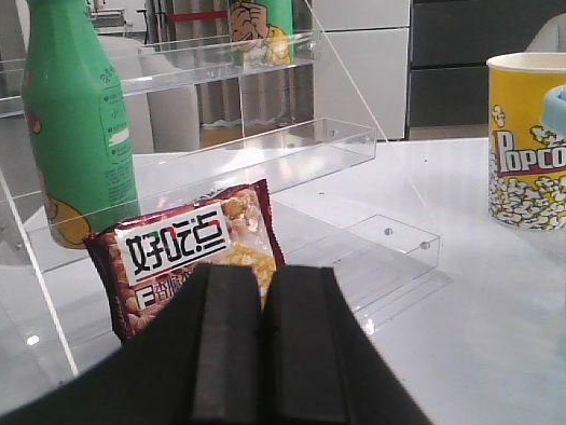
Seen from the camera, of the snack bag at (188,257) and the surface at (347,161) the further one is the surface at (347,161).
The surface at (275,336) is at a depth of 0.089 m.
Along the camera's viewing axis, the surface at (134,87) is 0.423 m out.
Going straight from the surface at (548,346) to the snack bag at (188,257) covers 0.280 m.
